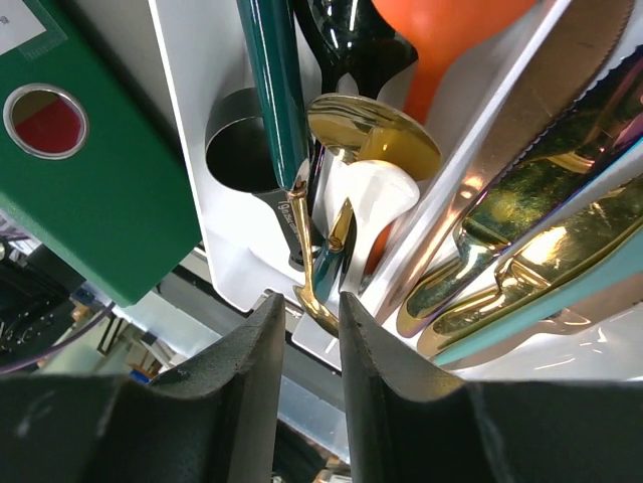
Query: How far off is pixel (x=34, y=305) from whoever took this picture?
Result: Looks like 39.7 centimeters.
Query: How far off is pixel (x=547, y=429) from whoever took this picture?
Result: Looks like 3.1 centimeters.
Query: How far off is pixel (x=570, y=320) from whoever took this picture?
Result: Looks like 14.7 centimeters.
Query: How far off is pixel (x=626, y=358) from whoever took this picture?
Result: Looks like 15.2 centimeters.
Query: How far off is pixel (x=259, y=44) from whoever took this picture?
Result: Looks like 9.0 centimeters.
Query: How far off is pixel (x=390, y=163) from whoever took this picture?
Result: Looks like 10.9 centimeters.
